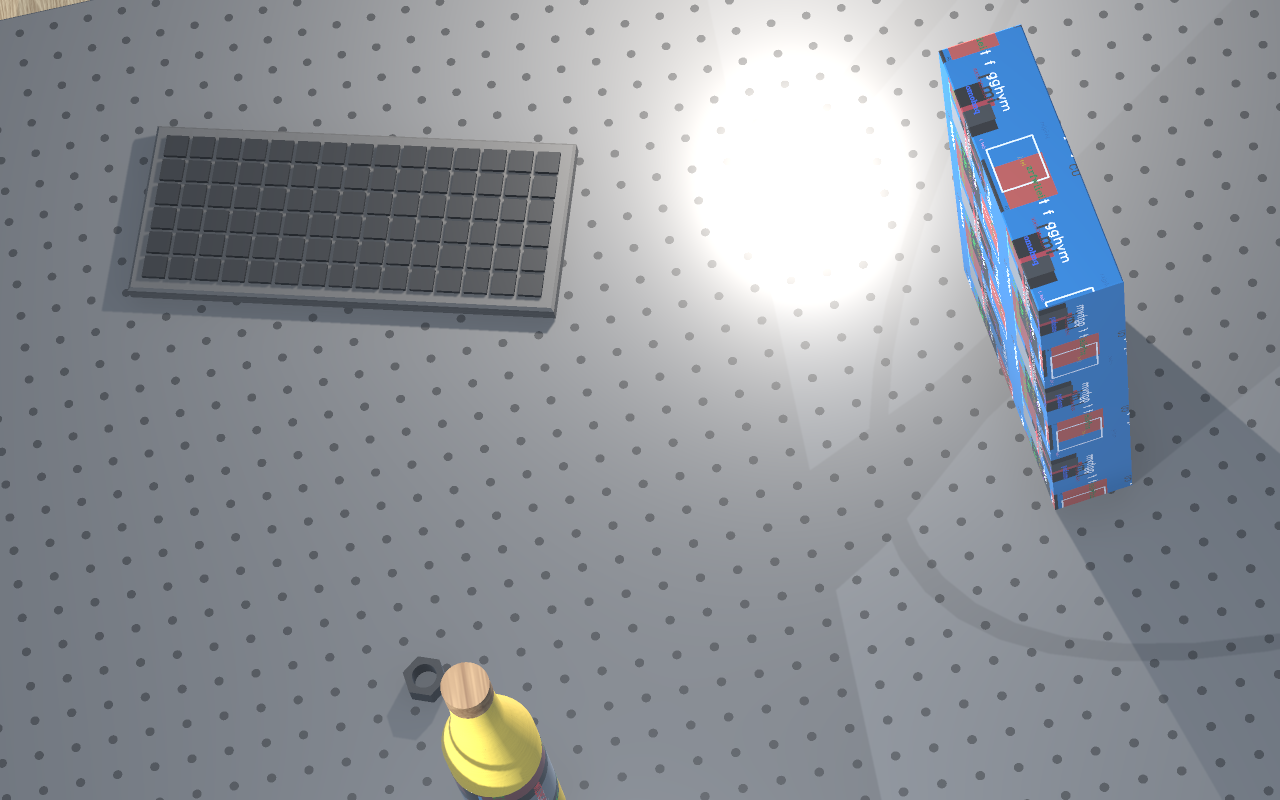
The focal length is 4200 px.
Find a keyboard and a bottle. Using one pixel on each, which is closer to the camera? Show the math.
Keyboard: pixel (355, 221), depth: about 291.1 cm
Bottle: pixel (493, 742), depth: about 256.8 cm
Depths: 256.8 < 291.1
Closer: bottle
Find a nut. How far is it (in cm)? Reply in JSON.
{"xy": [416, 671], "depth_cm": 277.3}
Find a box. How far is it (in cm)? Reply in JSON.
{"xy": [1039, 266], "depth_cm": 251.3}
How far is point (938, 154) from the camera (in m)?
2.896
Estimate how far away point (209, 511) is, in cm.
285.0
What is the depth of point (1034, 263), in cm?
251.4
